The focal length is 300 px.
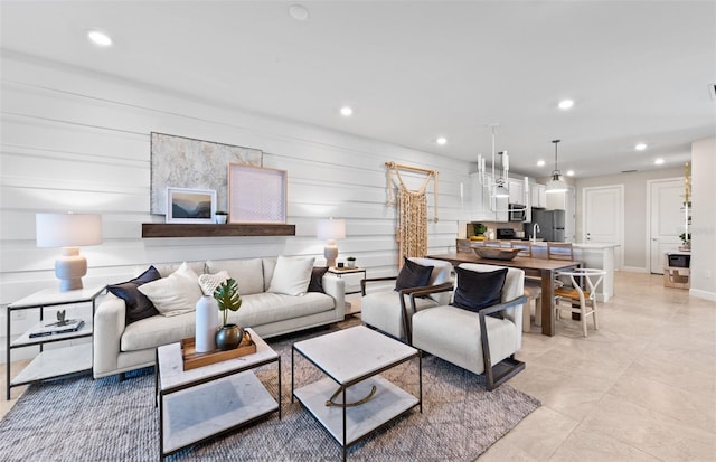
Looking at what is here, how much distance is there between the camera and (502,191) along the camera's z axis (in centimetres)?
385

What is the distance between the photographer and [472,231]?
6.47 meters

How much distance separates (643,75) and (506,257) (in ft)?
7.31

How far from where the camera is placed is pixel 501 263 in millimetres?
3672

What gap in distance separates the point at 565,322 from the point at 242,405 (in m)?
3.77

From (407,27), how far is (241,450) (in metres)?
2.91

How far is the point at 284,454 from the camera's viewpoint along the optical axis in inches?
62.6

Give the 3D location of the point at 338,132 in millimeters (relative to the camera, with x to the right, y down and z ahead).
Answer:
(-293, -1471, 4434)

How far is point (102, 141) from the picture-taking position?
287 centimetres

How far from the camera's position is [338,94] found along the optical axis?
10.6 ft

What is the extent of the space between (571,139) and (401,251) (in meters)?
3.23

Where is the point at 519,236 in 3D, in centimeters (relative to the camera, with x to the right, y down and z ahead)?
(397, 14, 729)

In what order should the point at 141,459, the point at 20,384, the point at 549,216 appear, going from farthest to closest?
the point at 549,216 > the point at 20,384 > the point at 141,459

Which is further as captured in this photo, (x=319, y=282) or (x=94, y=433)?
(x=319, y=282)

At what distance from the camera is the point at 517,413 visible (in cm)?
193

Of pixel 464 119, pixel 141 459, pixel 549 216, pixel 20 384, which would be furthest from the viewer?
pixel 549 216

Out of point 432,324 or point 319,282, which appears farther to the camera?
point 319,282

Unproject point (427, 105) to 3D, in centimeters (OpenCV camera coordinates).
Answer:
(83, -148, 351)

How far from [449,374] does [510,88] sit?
2823mm

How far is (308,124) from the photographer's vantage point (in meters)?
4.12

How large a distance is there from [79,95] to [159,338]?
2.39 meters

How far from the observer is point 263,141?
149 inches
